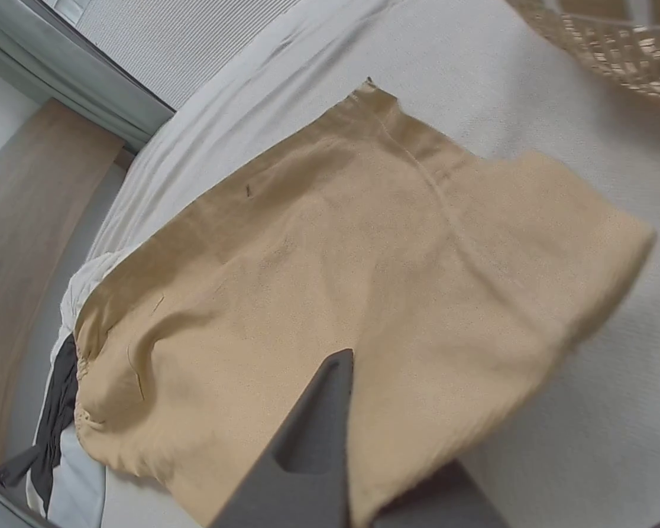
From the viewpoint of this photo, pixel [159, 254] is 235 mm away.
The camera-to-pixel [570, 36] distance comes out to 71 mm.
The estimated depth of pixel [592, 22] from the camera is 55 mm.
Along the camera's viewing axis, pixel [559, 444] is 84 mm out.
